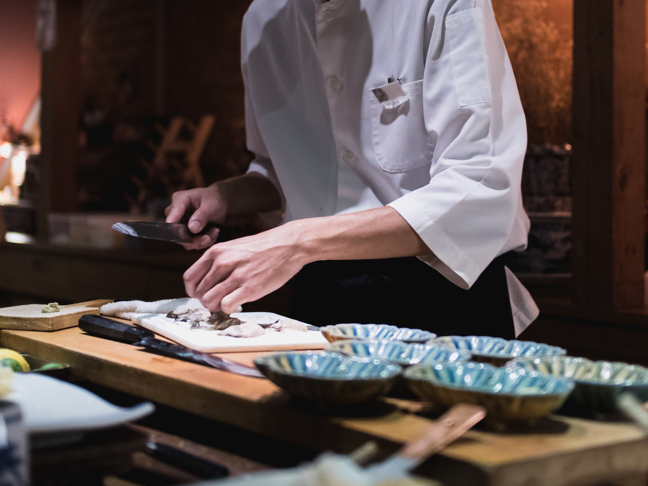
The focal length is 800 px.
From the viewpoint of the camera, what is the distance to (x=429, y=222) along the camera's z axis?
1.39 metres

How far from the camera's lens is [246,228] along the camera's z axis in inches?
190

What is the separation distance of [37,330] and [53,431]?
0.76 meters

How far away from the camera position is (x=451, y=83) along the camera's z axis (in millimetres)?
1489

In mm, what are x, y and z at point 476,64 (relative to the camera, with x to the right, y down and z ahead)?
(280, -328, 1476)

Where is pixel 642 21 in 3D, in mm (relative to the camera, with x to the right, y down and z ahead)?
(1017, -710, 2597)

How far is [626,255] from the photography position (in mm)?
2603

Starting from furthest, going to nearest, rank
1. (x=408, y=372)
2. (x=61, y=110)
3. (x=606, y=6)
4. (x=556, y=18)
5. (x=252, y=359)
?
1. (x=61, y=110)
2. (x=556, y=18)
3. (x=606, y=6)
4. (x=252, y=359)
5. (x=408, y=372)

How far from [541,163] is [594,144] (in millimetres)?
490

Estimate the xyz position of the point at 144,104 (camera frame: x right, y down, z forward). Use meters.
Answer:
(-1.46, -1.13, 6.42)

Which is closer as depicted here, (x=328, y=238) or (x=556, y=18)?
(x=328, y=238)

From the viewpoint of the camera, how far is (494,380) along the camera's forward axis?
2.98 ft

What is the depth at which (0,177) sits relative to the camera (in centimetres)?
642

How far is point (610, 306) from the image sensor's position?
8.45 ft

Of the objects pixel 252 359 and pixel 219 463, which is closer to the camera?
pixel 219 463

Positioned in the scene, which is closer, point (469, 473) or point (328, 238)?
point (469, 473)

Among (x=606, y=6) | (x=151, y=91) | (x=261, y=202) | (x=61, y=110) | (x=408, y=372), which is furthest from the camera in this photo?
(x=151, y=91)

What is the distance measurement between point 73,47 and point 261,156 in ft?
11.8

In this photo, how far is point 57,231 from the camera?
16.6 ft

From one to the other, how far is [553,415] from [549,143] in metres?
2.69

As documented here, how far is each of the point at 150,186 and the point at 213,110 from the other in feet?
2.96

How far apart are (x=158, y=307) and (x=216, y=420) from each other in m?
0.57

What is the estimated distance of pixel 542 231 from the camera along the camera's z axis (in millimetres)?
2980
